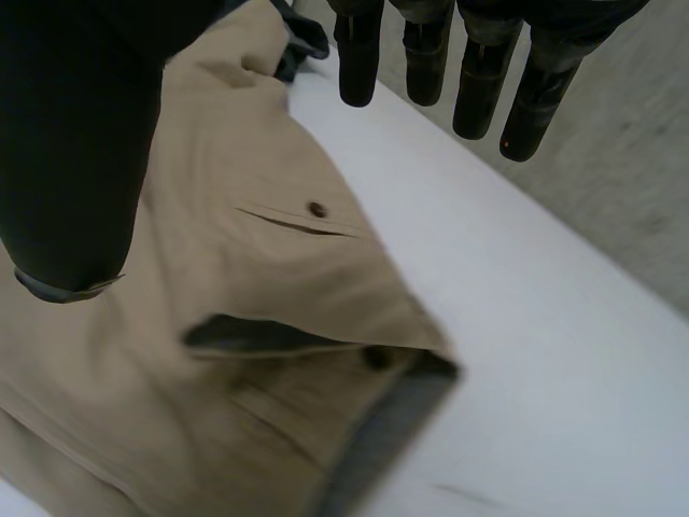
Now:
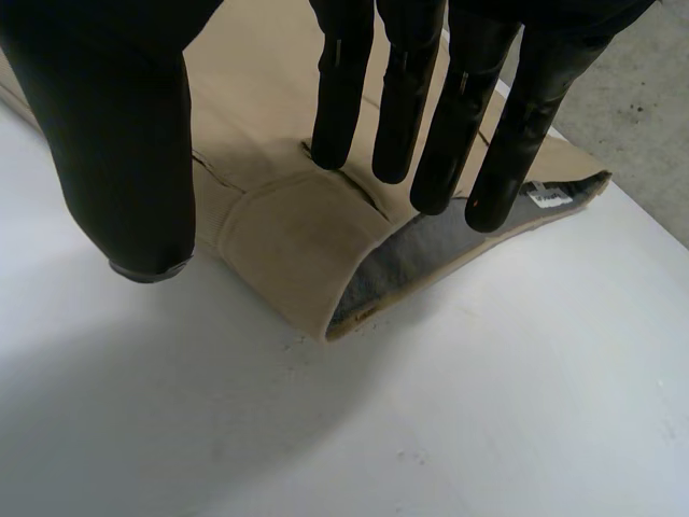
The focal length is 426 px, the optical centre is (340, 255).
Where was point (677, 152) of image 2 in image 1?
out of view
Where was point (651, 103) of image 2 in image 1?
[667, 217]
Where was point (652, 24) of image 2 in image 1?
[658, 150]
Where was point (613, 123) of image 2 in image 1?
[633, 232]
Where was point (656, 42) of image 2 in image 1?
[663, 165]
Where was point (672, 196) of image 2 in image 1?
out of view
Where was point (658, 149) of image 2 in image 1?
[679, 256]
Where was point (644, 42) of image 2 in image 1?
[652, 165]
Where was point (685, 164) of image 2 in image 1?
out of view
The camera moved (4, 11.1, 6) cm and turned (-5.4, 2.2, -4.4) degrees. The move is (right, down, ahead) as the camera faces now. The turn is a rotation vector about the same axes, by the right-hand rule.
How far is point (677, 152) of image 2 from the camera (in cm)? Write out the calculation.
Match in image 1: out of view, so can't triangulate
Depth ~ 49.9 cm
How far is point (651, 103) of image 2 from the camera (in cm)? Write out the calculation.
Match in image 1: (667, 217)
Lens distortion: small
With the camera's turn undone = (667, 217) rotated by (5.4, -2.2, 4.4) degrees = (648, 202)
Parallax in y = 202 - 103 = 99 px
Pixels from centre = 202 - 255 = -53 px
Depth = (focal length * move down - pixels from centre * move ahead) / parallax = (426 * 11.1 - (-53) * 6) / 99 = (4728.6 - (-318)) / 99 = 5046.6 / 99 = 51.0 cm
